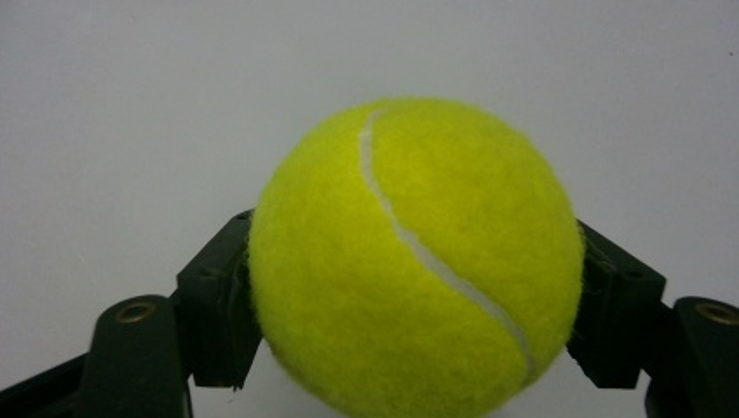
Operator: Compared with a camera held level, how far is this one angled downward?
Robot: 69°
